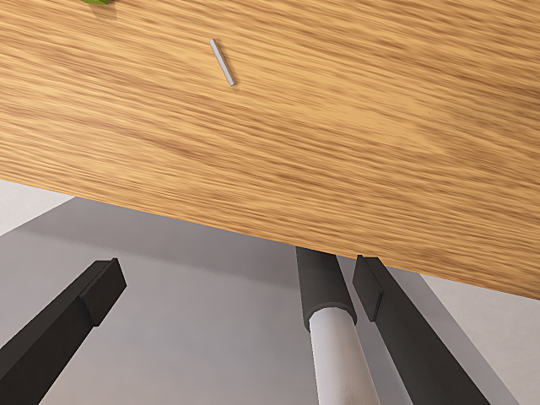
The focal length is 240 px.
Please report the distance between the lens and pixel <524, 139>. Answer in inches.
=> 11.1 inches
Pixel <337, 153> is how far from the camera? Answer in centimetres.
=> 29.7 centimetres
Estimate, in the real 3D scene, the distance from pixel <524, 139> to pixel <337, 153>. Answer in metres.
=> 0.220 metres
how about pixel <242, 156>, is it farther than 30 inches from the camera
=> no
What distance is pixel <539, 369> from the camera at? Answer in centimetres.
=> 168.6 centimetres
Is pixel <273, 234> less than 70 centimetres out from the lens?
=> yes
